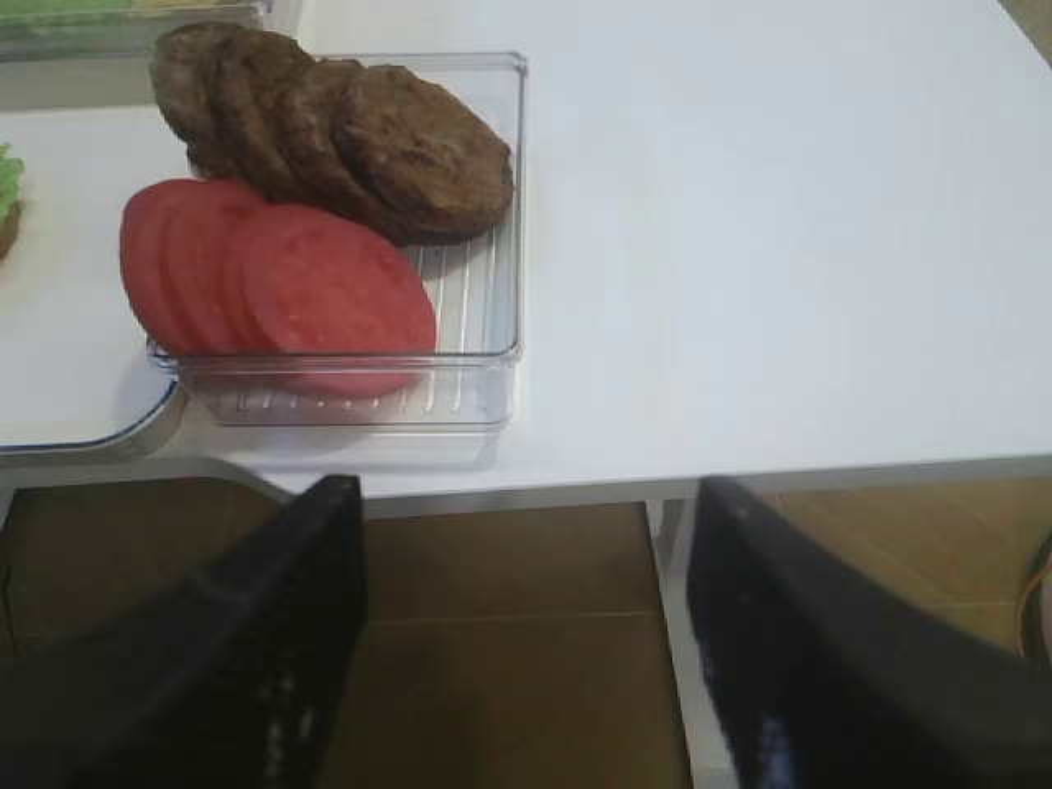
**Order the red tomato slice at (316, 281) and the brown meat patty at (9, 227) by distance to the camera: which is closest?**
red tomato slice

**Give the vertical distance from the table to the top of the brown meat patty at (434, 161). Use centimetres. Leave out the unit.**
6.3

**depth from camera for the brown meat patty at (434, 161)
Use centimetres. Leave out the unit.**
36.3

